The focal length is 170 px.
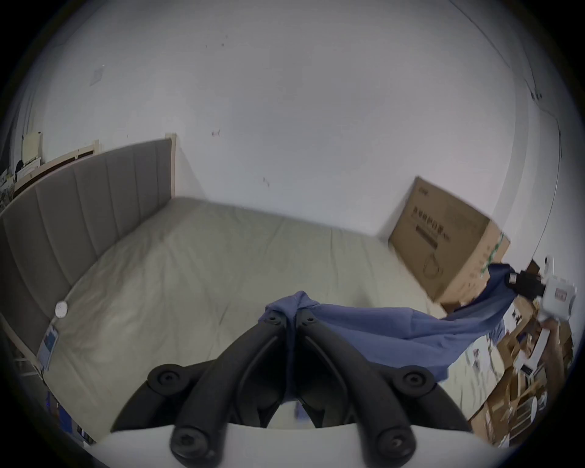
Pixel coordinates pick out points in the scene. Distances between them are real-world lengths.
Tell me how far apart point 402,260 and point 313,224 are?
61.1 cm

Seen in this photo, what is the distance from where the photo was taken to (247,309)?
1.468 feet

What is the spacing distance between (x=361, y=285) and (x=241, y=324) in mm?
485

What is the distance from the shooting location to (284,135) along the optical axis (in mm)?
817

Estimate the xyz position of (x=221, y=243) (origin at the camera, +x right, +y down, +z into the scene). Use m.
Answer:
(-0.286, 0.034, 0.662)

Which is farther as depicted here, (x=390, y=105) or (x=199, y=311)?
(x=390, y=105)

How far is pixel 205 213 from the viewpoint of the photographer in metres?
0.838

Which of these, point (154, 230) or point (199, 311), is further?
point (154, 230)

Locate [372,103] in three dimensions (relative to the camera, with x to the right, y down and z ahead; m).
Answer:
(0.440, -0.725, 0.706)

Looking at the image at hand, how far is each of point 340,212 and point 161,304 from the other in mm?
1011

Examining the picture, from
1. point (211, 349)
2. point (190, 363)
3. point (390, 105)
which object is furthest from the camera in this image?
point (390, 105)

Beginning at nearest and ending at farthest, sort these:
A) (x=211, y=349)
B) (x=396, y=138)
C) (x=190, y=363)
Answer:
(x=190, y=363)
(x=211, y=349)
(x=396, y=138)

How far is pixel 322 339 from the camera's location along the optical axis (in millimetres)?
73

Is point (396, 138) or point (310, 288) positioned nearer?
point (310, 288)

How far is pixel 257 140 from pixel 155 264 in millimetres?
757

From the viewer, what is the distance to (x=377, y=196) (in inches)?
39.44

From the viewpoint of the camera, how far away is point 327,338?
0.073 meters

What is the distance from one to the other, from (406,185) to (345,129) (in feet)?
1.819

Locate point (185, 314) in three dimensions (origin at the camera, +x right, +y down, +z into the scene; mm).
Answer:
(-284, 210, 369)

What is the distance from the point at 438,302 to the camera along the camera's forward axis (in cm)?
63.5

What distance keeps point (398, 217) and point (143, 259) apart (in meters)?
1.429

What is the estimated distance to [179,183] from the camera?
2.998 ft

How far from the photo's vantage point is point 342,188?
976 millimetres
